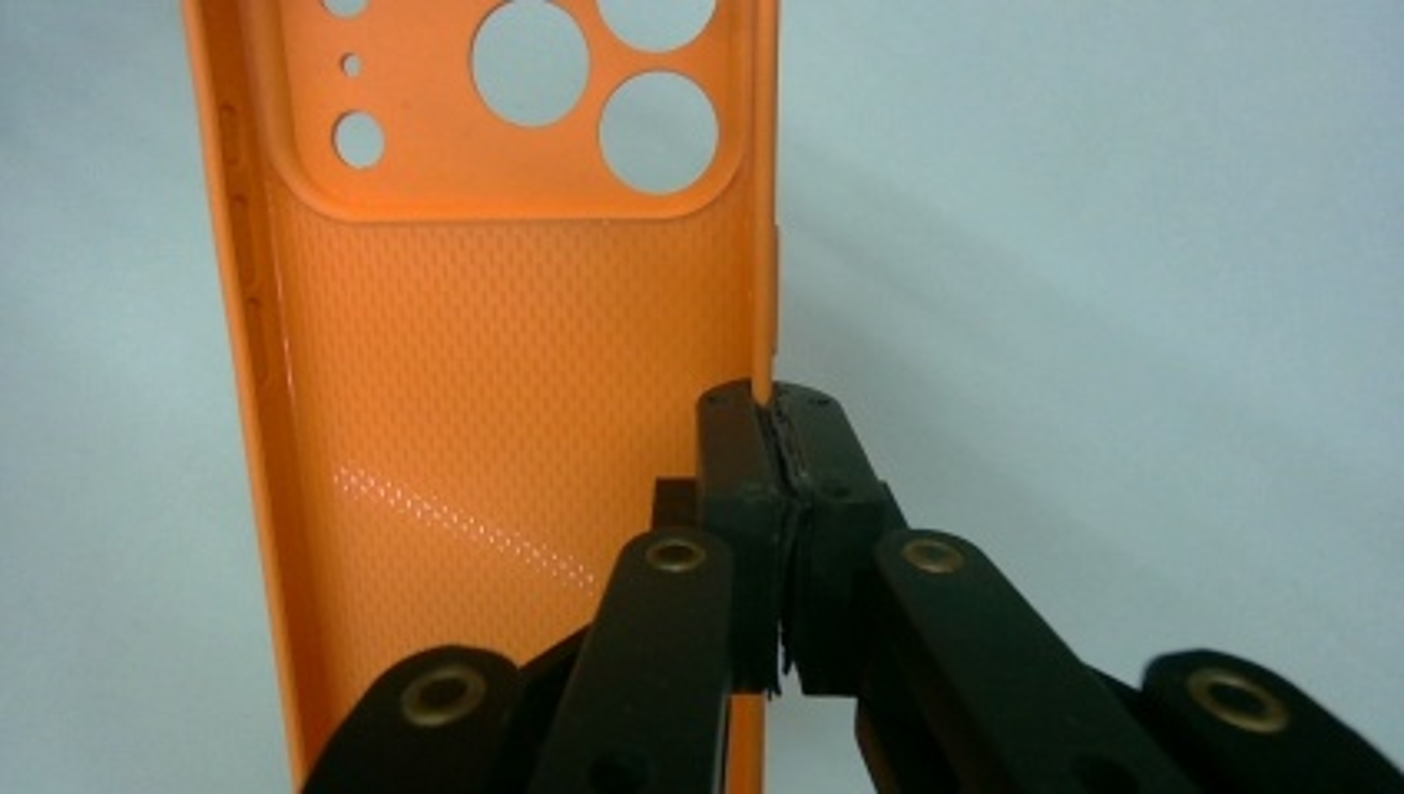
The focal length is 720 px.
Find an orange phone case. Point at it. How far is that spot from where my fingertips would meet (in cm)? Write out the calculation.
Where the fingertips would meet: at (757, 437), depth ≈ 11.2 cm
Orange phone case: at (495, 306), depth ≈ 9.2 cm
Forward = object depth - fingertip depth = 9.2 - 11.2 = -2.0 cm
Right of the fingertips ≈ -3.5 cm
Down from the fingertips ≈ -1.8 cm
Straight-line distance = sqrt(forward^2 + right^2 + down^2) = sqrt((-2.0)^2 + (-3.5)^2 + (-1.8)^2) = 4.4 cm
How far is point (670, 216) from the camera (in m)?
0.09
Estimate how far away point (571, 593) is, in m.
0.10
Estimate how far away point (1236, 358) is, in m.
0.21
